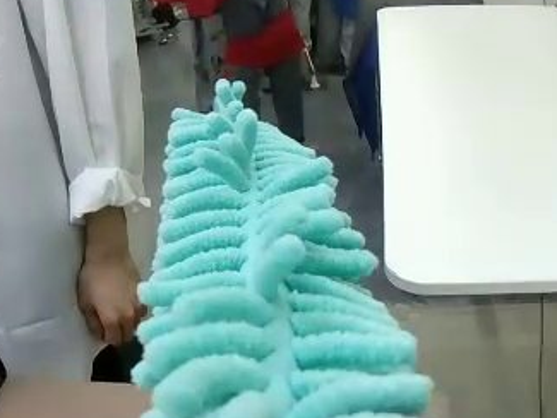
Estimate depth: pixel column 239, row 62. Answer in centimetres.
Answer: Approx. 239.4 centimetres.
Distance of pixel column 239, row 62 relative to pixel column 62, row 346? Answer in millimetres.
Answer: Approx. 1828 millimetres.
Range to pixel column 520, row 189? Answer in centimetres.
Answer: Approx. 72.6 centimetres.
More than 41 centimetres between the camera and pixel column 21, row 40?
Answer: Yes.
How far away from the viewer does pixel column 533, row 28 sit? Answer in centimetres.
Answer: Approx. 131.4 centimetres.
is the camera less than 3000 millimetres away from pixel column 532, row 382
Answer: Yes.
